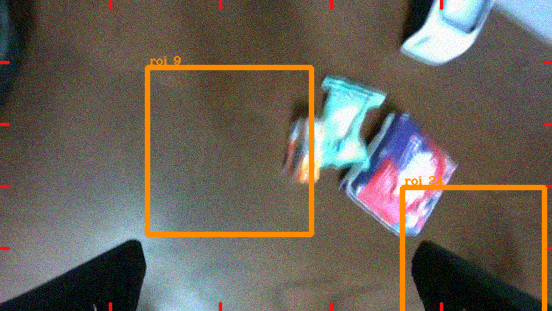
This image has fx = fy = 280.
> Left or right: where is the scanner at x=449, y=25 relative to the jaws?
The scanner at x=449, y=25? right.
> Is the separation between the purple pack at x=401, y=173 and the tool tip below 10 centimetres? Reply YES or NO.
NO
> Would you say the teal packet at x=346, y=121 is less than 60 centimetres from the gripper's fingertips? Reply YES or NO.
YES
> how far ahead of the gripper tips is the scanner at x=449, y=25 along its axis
Looks like 35.7 centimetres.
